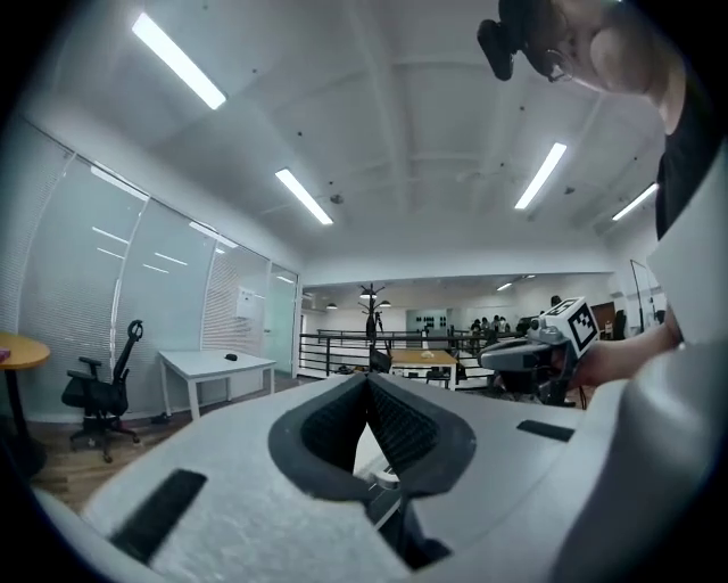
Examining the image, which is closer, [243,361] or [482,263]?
[243,361]

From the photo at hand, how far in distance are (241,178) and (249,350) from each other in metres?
2.896

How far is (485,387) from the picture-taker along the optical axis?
2487 millimetres

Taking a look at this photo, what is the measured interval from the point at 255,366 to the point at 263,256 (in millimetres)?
1991

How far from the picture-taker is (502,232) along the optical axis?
9.625 ft

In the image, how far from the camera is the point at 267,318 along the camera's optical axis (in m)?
2.891

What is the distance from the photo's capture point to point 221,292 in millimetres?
2035

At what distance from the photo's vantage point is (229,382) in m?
1.919

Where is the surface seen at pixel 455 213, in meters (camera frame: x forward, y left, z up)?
(3.326, -2.047, 1.665)

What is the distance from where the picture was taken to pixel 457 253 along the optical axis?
312.4 cm

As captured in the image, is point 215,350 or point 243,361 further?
point 215,350

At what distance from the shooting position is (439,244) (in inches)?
128.31

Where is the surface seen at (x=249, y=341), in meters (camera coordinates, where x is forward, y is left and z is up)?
(2.466, 1.858, -0.858)

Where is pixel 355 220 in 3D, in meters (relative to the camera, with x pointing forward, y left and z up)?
(3.809, 0.163, 1.595)

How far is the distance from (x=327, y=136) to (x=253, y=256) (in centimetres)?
224.1

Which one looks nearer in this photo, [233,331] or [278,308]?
[233,331]

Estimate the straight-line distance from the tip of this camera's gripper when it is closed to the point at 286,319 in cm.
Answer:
364.2

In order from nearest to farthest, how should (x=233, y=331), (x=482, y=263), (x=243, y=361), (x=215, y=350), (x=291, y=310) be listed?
(x=243, y=361)
(x=215, y=350)
(x=233, y=331)
(x=482, y=263)
(x=291, y=310)

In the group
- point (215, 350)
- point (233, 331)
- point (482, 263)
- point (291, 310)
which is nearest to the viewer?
point (215, 350)

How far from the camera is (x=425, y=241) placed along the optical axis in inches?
131.93

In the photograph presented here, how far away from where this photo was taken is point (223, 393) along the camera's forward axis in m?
1.787

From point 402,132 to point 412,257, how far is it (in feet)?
7.224

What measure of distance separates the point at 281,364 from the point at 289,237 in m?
2.665

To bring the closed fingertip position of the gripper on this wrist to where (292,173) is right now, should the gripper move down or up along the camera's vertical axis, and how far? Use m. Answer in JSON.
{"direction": "up", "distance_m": 1.403}

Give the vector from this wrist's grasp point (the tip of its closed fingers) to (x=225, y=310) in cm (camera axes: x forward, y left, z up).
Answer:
(197.9, 198.6, -25.5)

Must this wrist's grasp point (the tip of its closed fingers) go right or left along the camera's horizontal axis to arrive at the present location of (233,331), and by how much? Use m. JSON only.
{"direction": "left", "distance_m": 1.950}

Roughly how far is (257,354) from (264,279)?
133.1cm
